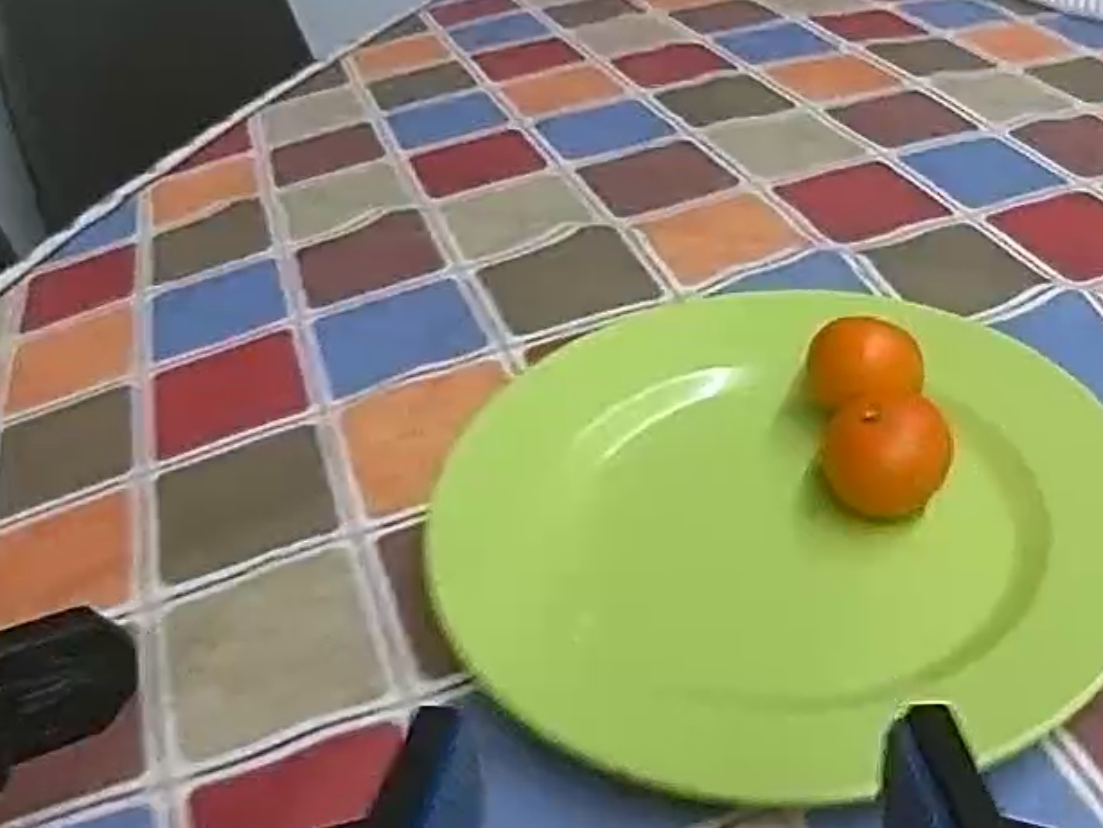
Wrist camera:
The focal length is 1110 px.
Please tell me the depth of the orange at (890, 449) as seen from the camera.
33 centimeters.
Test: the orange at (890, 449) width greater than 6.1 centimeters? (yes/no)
No.
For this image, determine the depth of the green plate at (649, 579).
33 centimeters.
